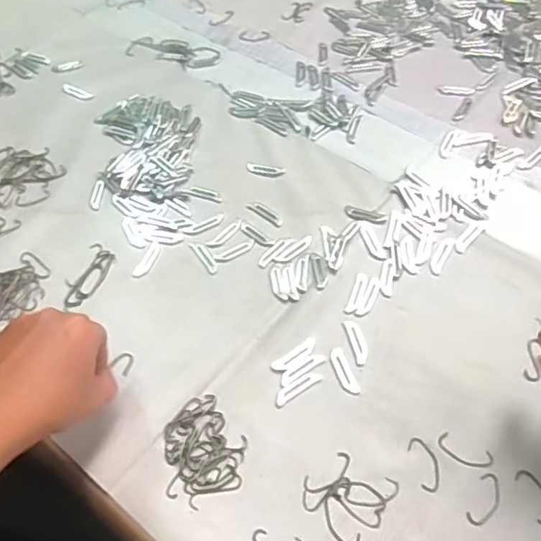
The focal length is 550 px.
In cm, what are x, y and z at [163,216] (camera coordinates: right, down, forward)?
(-10.5, -5.3, 54.7)

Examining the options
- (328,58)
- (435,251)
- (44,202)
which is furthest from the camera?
(328,58)

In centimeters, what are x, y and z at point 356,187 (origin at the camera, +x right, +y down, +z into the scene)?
(8.6, -8.3, 55.3)

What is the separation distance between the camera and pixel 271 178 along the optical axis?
0.568m

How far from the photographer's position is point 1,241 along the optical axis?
0.545 meters

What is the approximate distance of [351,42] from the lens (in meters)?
0.676

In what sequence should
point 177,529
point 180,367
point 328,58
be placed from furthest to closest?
point 328,58
point 180,367
point 177,529

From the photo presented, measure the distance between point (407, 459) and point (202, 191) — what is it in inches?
12.52

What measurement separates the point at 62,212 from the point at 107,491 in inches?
11.25

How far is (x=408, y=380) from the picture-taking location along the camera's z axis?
0.439 metres

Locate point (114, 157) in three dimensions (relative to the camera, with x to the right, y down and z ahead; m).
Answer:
(-0.166, -0.120, 0.592)

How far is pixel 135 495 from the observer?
401mm

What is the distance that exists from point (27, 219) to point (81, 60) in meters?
0.243

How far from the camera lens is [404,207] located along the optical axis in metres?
0.532

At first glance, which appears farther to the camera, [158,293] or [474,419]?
[158,293]

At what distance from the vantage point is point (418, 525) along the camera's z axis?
1.249 feet

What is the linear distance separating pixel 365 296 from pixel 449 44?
36.7 centimetres

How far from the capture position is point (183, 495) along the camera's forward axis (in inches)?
15.85

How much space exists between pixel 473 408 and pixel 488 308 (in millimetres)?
90

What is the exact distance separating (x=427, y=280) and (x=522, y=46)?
35.1cm

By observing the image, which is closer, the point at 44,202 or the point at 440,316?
the point at 440,316

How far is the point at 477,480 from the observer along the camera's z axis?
39.4 cm

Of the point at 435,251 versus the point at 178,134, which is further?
the point at 178,134
